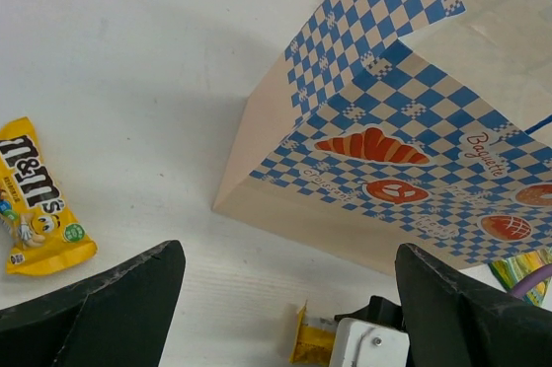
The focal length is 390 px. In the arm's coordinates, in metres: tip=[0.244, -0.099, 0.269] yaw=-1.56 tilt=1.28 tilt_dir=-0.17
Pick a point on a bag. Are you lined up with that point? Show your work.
Bag: pixel (366, 151)
Where the gripper would land, going straight down: (160, 305)
Error right in the picture ~ 0.081 m
Error up in the picture ~ 0.085 m
Picture right, in the arm's axes = (cos(yaw), sin(yaw)) = (cos(-1.56), sin(-1.56)) = (0.011, -1.000)
Picture up, in the arm's axes = (-sin(yaw), cos(yaw)) = (1.000, 0.011)
Move = error right * picture right + error up * picture up = 0.081 * (0.011, -1.000) + 0.085 * (1.000, 0.011) = (0.086, -0.080) m
Target = tip + move = (0.244, -0.099) + (0.086, -0.080) = (0.330, -0.179) m
Length of the move = sqrt(0.086**2 + (-0.080)**2) = 0.117 m
Lined up (within 0.02 m)? 0.117 >= 0.02, so no
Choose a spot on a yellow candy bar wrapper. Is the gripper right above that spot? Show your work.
Yellow candy bar wrapper: pixel (50, 240)
Where the gripper would land, going straight down: (160, 305)
Error right in the picture ~ -0.095 m
Error up in the picture ~ 0.044 m
Picture right, in the arm's axes = (cos(yaw), sin(yaw)) = (cos(-1.56), sin(-1.56)) = (0.011, -1.000)
Picture up, in the arm's axes = (-sin(yaw), cos(yaw)) = (1.000, 0.011)
Move = error right * picture right + error up * picture up = -0.095 * (0.011, -1.000) + 0.044 * (1.000, 0.011) = (0.043, 0.095) m
Target = tip + move = (0.244, -0.099) + (0.043, 0.095) = (0.287, -0.004) m
Length of the move = sqrt(0.043**2 + 0.095**2) = 0.104 m
Lined up (within 0.02 m)? 0.104 >= 0.02, so no
